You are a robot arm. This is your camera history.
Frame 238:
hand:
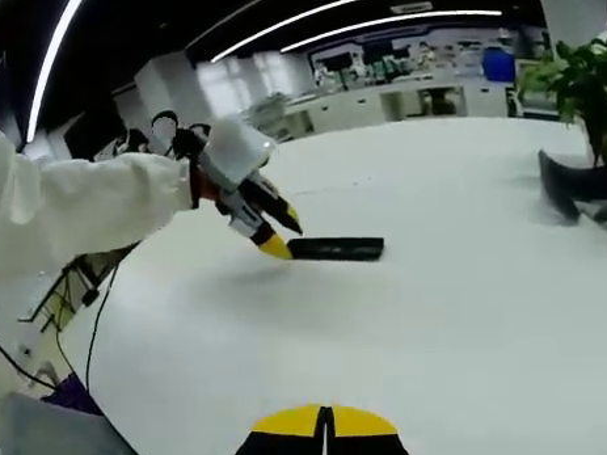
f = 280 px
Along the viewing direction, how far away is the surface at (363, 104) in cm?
approx. 237.2 centimetres
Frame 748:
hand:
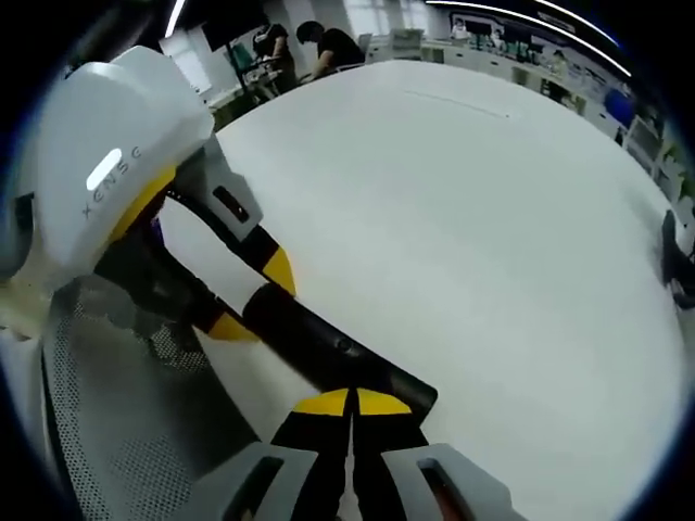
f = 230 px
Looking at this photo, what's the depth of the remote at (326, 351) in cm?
approx. 14.6 centimetres
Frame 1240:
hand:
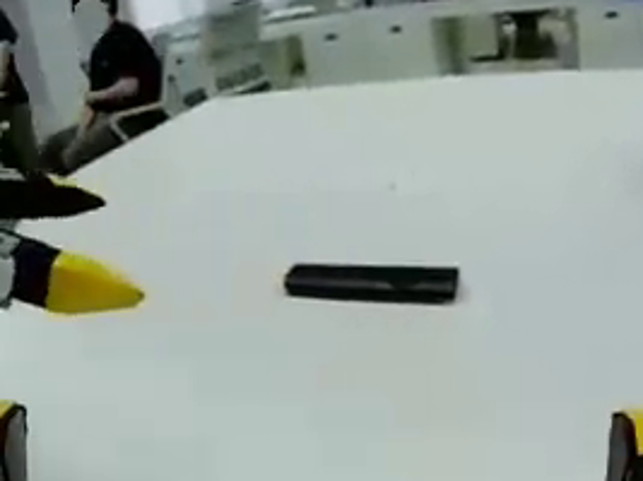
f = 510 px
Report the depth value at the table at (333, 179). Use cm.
approx. 65.8 centimetres
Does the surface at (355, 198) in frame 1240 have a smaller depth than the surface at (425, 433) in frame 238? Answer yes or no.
no
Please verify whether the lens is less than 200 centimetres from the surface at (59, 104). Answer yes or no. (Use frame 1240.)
no
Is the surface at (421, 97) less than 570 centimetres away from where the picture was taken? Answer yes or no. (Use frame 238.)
yes
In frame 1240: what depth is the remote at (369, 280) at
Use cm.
approx. 42.1 centimetres
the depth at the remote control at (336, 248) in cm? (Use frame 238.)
approx. 37.5 centimetres
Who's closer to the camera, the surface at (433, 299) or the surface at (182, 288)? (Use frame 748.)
the surface at (182, 288)
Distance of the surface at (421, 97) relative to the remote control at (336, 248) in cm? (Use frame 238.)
approx. 285.6 centimetres
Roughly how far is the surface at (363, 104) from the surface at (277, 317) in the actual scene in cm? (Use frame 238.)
approx. 248.8 centimetres
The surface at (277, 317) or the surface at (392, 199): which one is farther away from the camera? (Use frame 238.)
the surface at (392, 199)
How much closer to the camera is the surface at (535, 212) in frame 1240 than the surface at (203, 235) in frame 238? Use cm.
14.2 centimetres
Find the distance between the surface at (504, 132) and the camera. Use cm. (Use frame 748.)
approx. 25.2 centimetres
